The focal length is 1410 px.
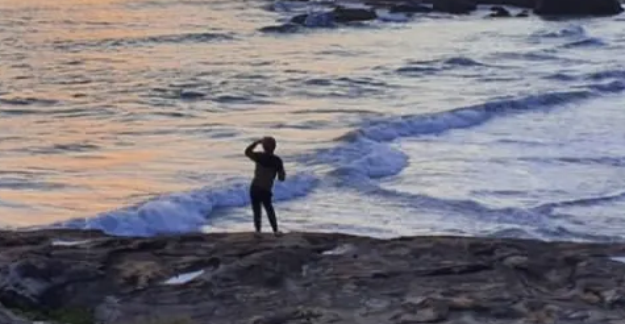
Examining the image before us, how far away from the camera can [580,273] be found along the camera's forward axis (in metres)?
16.2

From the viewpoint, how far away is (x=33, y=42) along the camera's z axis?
57070mm

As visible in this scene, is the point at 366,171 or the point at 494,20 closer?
the point at 366,171

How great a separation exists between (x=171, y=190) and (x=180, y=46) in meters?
31.9

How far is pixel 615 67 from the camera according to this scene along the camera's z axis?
45.8m

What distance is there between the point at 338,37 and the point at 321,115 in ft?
82.4

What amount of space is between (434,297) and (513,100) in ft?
74.3

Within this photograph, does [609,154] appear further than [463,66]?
No

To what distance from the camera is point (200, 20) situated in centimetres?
7057

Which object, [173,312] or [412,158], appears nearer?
[173,312]

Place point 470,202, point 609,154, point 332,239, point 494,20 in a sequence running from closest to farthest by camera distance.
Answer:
1. point 332,239
2. point 470,202
3. point 609,154
4. point 494,20

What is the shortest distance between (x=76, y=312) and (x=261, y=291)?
6.69 ft

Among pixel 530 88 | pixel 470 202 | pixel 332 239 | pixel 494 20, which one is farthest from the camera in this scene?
pixel 494 20

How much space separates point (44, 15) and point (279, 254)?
5821 centimetres

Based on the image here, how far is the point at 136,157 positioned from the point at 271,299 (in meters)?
14.1

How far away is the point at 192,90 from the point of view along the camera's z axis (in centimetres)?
4088

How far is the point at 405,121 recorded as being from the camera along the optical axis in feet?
109

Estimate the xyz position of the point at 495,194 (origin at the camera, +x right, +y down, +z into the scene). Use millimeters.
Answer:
(3116, 546, 24279)

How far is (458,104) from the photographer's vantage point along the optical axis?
122ft

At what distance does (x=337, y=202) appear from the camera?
77.9 feet

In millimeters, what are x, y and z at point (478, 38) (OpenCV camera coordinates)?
(6890, -5121, 58939)

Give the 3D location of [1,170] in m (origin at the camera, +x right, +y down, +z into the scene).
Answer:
(-5.96, 0.17, 26.97)

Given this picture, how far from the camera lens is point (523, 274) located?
1617 cm
